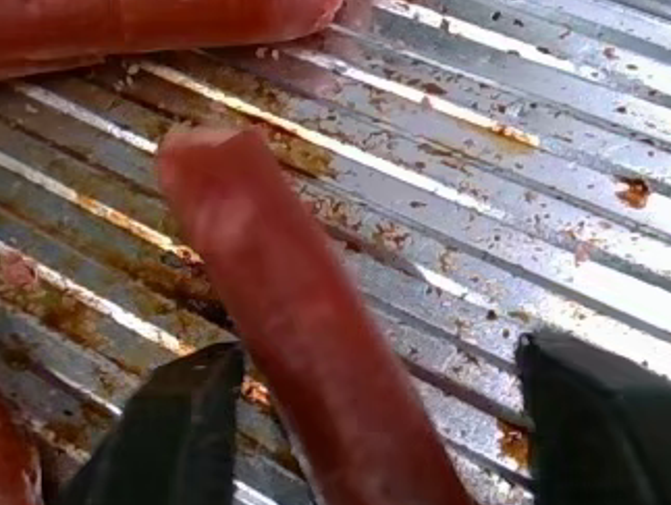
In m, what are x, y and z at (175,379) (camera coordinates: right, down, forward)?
(-0.017, 0.014, 0.088)

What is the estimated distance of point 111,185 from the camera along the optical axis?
0.427 feet

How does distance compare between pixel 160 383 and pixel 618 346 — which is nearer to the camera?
pixel 160 383

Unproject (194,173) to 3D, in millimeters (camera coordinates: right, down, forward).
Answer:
(-18, -10, 103)

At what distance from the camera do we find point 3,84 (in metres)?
0.140

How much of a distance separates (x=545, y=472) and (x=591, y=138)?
0.165 feet

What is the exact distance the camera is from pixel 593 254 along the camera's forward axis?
113 mm

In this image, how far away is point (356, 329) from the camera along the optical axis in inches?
3.90

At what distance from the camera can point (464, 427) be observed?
109 mm

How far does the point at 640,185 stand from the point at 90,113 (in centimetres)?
8.7

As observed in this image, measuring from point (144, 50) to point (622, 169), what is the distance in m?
0.075

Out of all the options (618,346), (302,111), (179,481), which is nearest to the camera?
(179,481)

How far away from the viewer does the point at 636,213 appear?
0.114 meters

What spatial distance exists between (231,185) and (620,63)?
0.061 metres

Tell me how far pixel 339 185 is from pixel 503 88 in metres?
0.029

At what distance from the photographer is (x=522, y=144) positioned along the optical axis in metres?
0.121

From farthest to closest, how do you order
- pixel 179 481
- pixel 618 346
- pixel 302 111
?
1. pixel 302 111
2. pixel 618 346
3. pixel 179 481

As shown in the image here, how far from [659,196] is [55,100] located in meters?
0.096

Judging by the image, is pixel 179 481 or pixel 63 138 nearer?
pixel 179 481

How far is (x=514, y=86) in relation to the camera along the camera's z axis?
0.407ft

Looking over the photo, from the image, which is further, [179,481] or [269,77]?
[269,77]

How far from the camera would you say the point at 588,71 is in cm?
12.2

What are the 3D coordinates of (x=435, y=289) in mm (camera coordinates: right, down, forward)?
(14, 5, 115)
